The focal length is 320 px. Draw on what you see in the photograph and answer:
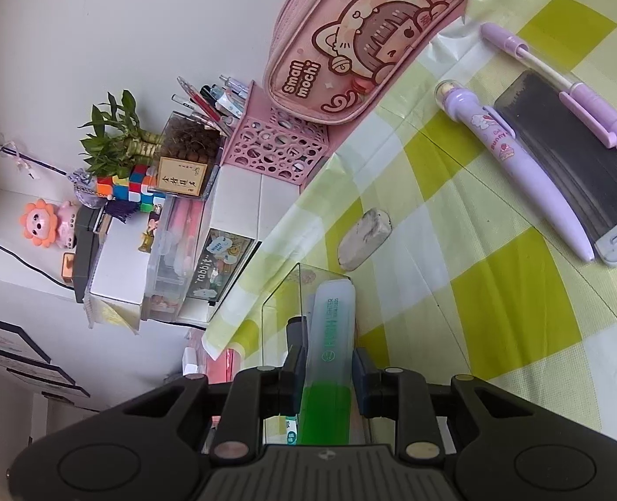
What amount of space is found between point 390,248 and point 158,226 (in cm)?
26.6

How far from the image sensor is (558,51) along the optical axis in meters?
0.11

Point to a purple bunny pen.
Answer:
(512, 158)

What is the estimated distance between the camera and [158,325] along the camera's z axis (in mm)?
788

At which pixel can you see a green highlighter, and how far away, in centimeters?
(330,337), 14.7 centimeters

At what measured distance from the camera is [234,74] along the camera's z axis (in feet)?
1.05

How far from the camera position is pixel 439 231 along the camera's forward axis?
0.17 meters

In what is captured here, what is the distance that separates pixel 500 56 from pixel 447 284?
0.14 meters

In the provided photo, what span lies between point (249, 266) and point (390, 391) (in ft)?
0.83

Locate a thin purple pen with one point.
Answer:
[596, 108]

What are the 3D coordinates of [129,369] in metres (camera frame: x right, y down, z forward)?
(-0.788, 0.498, 1.197)

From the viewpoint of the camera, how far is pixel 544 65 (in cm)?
11.1

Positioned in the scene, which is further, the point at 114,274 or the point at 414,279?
the point at 114,274

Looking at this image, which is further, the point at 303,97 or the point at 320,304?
the point at 303,97

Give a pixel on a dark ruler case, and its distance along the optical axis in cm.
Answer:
(586, 181), 9.2 cm

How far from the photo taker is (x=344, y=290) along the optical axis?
173mm

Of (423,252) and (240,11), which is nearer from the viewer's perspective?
(423,252)

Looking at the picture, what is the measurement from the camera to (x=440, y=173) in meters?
0.18

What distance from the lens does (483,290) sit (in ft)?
0.44

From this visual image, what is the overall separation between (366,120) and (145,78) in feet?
0.85

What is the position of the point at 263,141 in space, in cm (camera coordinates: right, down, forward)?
(-4.7, -11.3, 32.3)

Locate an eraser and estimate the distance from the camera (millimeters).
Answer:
(363, 236), 220 millimeters
